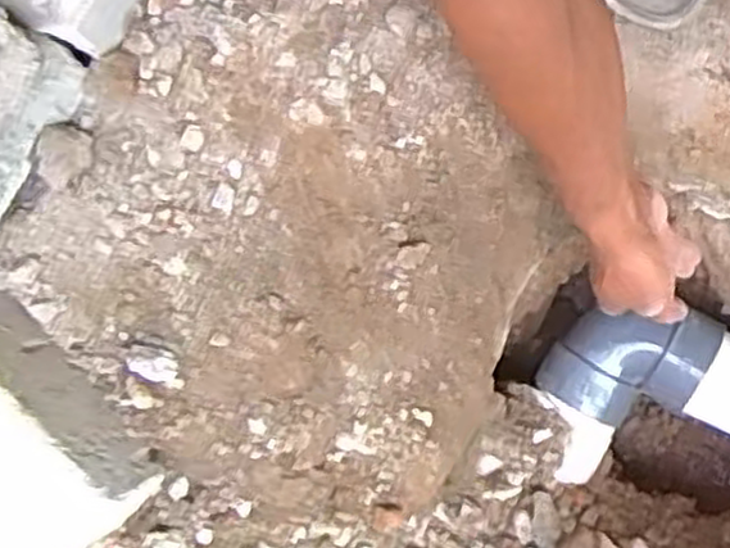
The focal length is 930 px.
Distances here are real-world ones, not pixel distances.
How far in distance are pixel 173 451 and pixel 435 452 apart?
180 mm

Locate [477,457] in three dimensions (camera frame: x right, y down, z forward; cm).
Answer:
(8.9, 14.1, 73.0)

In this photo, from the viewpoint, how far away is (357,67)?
62.0 centimetres

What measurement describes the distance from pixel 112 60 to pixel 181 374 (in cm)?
21.7

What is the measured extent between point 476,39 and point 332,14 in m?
0.23

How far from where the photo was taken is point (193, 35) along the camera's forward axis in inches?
25.63

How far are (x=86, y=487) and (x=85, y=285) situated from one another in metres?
0.14

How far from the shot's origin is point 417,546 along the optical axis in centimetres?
71.8

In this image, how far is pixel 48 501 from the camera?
662 millimetres

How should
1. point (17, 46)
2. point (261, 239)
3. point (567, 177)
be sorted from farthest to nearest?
point (261, 239)
point (17, 46)
point (567, 177)

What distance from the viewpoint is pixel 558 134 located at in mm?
484

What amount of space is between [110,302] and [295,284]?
0.13 meters

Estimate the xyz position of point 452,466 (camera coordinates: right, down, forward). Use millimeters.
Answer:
(68, 144, 716)

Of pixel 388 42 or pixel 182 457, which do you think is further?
pixel 182 457

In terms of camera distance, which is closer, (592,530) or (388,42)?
(388,42)

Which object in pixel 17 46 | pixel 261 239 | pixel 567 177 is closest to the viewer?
pixel 567 177

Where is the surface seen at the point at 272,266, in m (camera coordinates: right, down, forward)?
(-0.058, -0.006, 0.653)

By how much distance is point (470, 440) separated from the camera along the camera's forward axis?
72.6 cm

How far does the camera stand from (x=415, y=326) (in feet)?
2.24

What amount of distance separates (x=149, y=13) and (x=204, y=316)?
0.21 m

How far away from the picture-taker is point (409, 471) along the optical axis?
704 millimetres

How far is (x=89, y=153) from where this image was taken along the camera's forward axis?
0.67m

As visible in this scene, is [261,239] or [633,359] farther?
[633,359]
